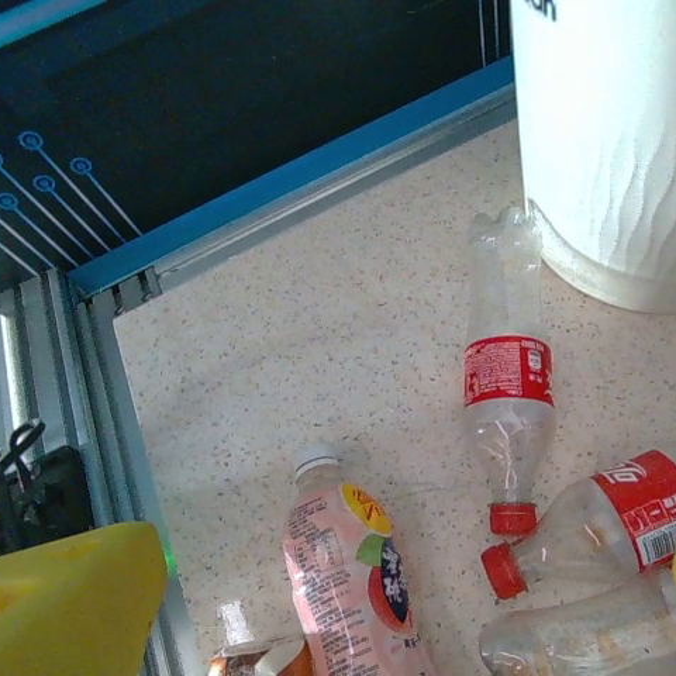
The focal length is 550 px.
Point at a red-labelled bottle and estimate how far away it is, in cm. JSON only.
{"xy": [509, 373], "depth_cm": 36.8}
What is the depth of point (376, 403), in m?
0.44
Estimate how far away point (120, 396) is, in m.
0.50
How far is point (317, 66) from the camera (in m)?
0.54
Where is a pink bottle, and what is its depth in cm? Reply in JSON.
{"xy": [340, 571], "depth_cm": 31.7}
